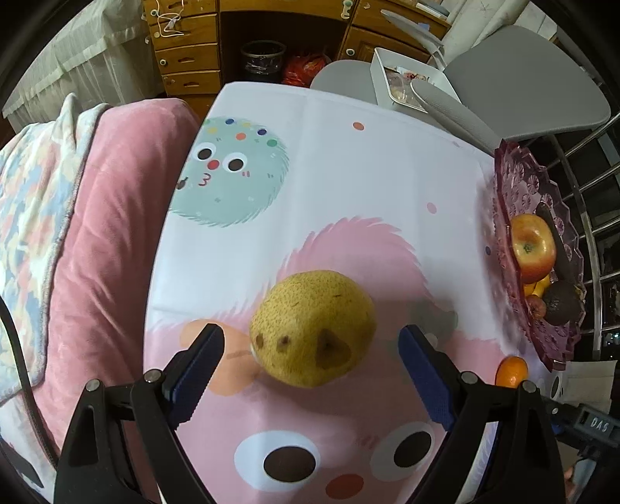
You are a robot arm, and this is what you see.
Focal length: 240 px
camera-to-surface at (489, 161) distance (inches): 10.1
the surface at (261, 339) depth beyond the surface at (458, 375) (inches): 1.7
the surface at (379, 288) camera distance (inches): 7.1
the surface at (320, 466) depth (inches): 5.5
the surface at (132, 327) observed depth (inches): 13.1
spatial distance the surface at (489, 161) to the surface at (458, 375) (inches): 13.6
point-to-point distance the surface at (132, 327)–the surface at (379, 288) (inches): 16.3
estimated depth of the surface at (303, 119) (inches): 8.2
